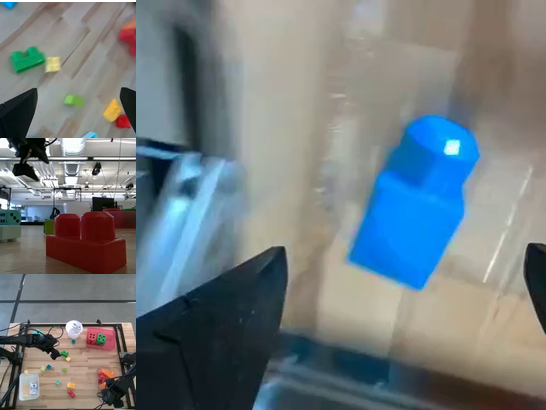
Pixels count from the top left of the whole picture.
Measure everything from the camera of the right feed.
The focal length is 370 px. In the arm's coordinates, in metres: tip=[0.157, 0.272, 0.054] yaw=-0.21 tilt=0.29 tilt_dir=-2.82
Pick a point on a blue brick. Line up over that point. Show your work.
Blue brick: at (415, 216)
Where the gripper would land: (427, 226)
Gap right in the picture ≈ -0.005 m
Gap up in the picture ≈ 0.003 m
Picture right, in the arm's axes = (cos(yaw), sin(yaw)) = (cos(-0.21), sin(-0.21)) = (0.978, -0.208)
Picture up, in the arm's axes = (-sin(yaw), cos(yaw)) = (0.208, 0.978)
Move = gap right * picture right + gap up * picture up = -0.005 * (0.978, -0.208) + 0.003 * (0.208, 0.978) = (-0.004, 0.004) m
Target = tip + move = (0.157, 0.272) + (-0.004, 0.004) = (0.153, 0.276) m
Distance to move = sqrt((-0.004)^2 + 0.004^2) = 0.006 m
Lined up to begin with (within 0.02 m)? 0.006 < 0.02, so yes
